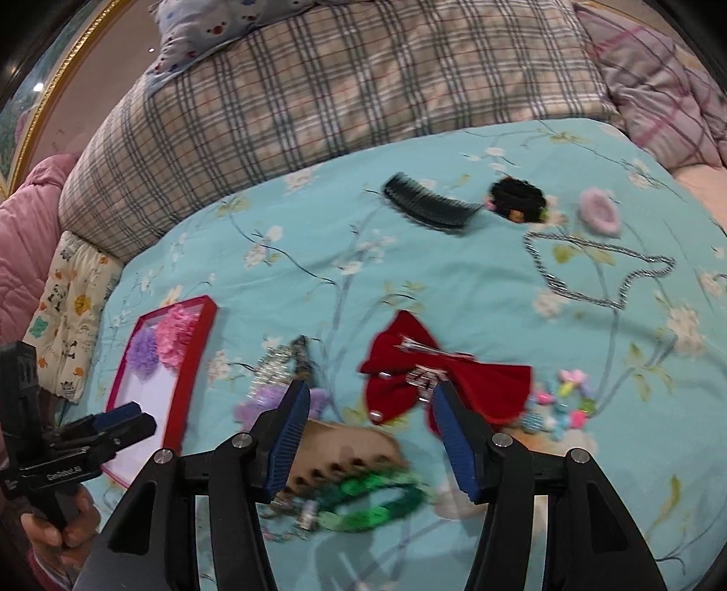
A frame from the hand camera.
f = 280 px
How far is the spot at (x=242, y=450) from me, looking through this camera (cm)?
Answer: It's 6.9 cm away.
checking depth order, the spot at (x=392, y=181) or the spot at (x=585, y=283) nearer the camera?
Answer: It looks like the spot at (x=585, y=283) is nearer.
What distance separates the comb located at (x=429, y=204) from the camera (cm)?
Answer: Around 30.5 cm.
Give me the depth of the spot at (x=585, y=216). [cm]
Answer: 21.2 cm.
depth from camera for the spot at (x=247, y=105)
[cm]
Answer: 38.4 cm.
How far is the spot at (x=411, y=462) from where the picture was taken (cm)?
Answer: That's 15.9 cm.
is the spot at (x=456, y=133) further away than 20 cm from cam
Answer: Yes.
